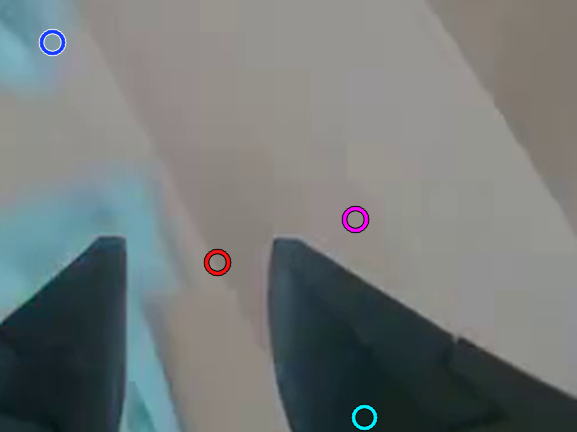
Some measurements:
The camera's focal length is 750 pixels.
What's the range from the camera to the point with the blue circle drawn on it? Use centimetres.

22.0 cm

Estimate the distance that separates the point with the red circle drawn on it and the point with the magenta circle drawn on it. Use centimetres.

4.1 cm

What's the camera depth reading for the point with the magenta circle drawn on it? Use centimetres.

22.5 cm

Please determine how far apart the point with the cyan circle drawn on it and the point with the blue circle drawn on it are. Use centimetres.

18.0 cm

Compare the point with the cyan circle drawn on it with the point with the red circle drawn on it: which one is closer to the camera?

the point with the cyan circle drawn on it

